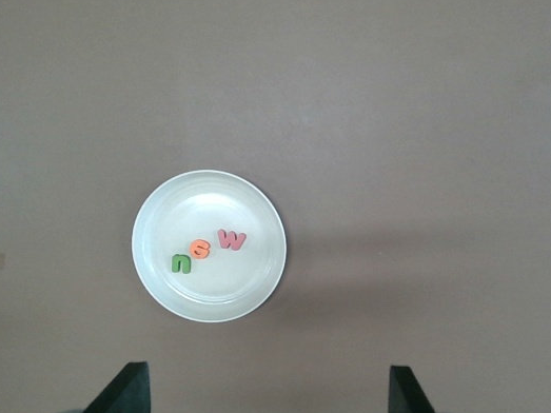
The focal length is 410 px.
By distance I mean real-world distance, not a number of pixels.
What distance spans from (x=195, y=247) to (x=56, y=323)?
0.23 metres

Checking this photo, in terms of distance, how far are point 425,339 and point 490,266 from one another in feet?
0.43

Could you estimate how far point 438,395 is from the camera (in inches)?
21.12

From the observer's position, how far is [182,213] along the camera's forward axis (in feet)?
1.78

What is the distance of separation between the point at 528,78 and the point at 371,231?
0.27 m

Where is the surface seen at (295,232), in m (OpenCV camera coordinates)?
(0.027, 0.035, 0.537)

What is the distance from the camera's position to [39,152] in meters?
0.56

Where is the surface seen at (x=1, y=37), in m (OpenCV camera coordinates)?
(-0.348, -0.215, 0.548)

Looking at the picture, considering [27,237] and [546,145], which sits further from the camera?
[27,237]

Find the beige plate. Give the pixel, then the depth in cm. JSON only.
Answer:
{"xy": [204, 200], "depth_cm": 54.0}

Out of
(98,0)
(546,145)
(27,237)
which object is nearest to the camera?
(546,145)

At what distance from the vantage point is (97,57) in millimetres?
540

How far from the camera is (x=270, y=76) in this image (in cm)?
52.4

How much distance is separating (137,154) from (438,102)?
0.39 meters

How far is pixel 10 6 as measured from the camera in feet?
1.78

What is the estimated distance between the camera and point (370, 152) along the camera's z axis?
52.0 cm

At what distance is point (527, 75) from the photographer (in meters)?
0.50
